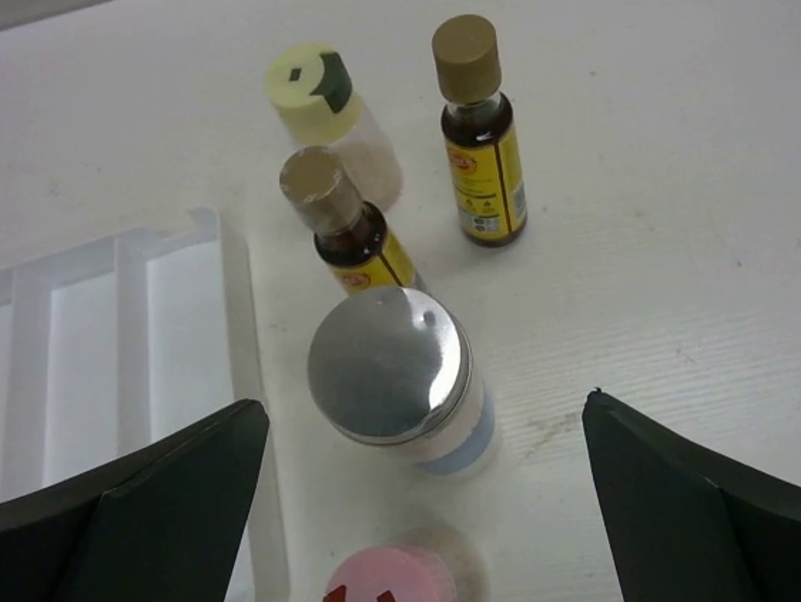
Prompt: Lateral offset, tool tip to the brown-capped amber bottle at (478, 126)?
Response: Right 0.024 m

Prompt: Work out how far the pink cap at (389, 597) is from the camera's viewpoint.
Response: Roughly 0.214 m

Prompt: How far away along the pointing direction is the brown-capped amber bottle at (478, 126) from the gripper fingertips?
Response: Roughly 0.173 m

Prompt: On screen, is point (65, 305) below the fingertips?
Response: No

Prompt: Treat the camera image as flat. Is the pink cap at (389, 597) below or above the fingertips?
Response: Below

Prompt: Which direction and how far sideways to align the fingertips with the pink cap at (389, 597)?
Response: Left 0.015 m

